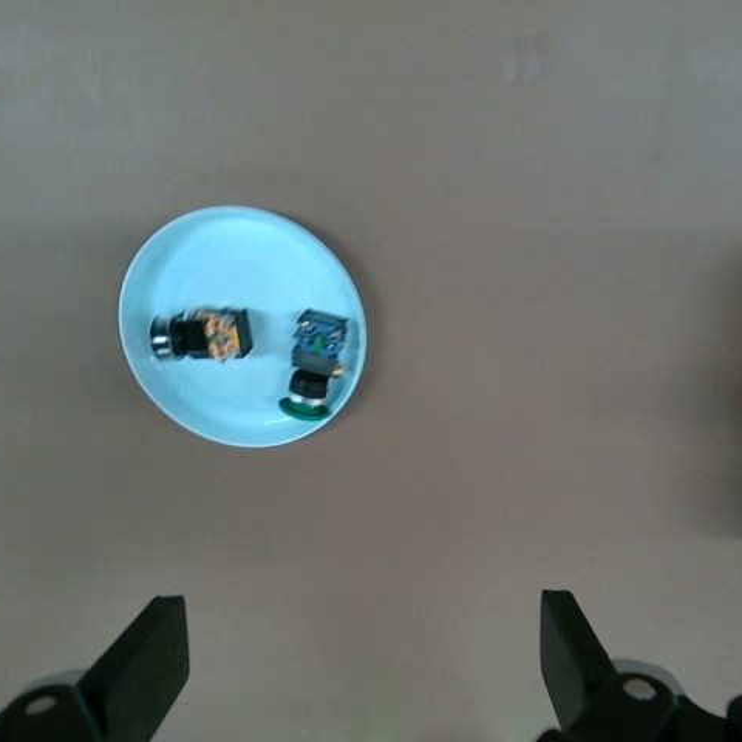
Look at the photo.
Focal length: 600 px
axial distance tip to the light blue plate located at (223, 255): 29.0 cm.
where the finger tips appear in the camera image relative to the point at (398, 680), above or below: Above.
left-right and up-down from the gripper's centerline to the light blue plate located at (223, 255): Left by 12.5 cm, up by 12.7 cm.
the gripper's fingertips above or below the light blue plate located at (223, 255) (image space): Below.
